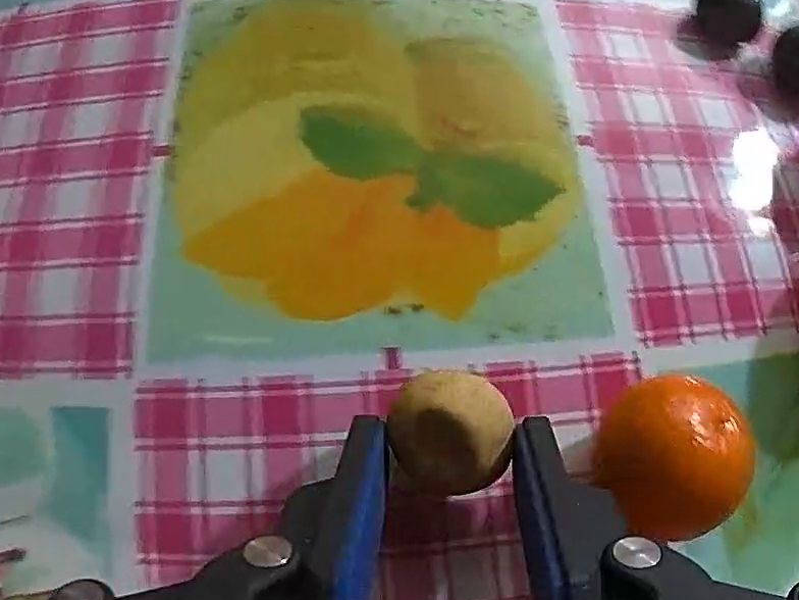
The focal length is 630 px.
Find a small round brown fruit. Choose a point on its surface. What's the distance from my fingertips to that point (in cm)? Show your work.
Where the fingertips would meet: pixel (441, 432), depth: about 13.1 cm
Small round brown fruit: pixel (451, 422), depth: about 11.0 cm
Ahead = object depth - fingertip depth = 11.0 - 13.1 = -2.1 cm
Right of the fingertips: about 0.2 cm
Down from the fingertips: about -0.7 cm
Total distance = sqrt(ahead^2 + right^2 + down^2) = sqrt((-2.1)^2 + 0.2^2 + (-0.7)^2) = 2.2 cm
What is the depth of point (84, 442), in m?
0.123
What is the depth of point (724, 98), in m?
0.191
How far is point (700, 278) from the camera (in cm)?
16.2
